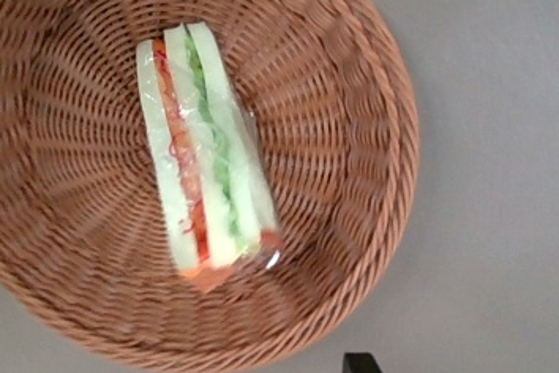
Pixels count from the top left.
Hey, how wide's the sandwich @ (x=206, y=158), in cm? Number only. 5.6
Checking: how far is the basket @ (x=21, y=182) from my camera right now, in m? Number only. 0.424
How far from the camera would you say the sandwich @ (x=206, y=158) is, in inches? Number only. 12.5
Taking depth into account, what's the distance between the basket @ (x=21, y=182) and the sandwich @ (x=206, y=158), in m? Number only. 0.174
